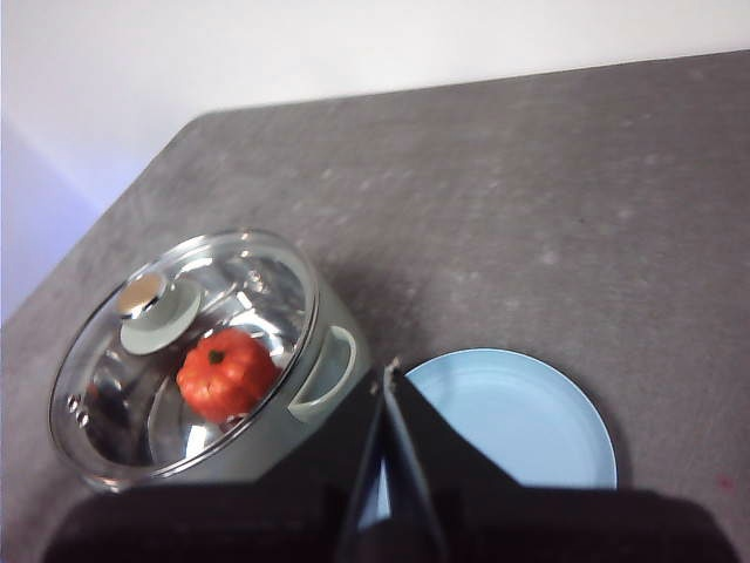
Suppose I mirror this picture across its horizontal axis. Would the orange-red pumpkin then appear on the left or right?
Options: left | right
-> left
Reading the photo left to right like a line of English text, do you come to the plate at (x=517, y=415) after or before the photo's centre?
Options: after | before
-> after
